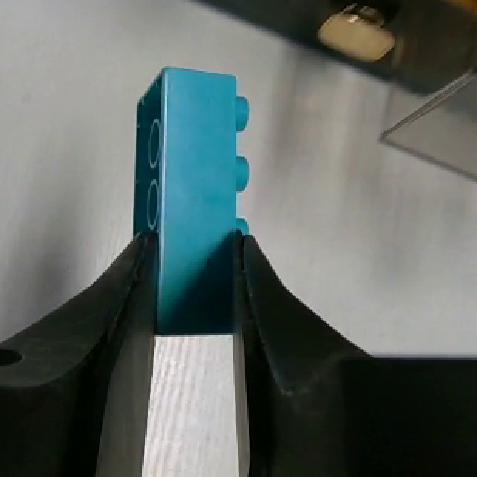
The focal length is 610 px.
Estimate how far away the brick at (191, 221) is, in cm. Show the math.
True size ≈ 6.2 cm
Edge pixels: (191, 70), (191, 334)
Size in the image = 334 − 70 = 264 px
Distance from the camera = focal length × true size ÷ size in the image = 610 × 6.2 ÷ 264 = 14.3 cm
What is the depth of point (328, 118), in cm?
35.6
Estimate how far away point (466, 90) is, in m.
0.210
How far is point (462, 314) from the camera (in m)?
0.345
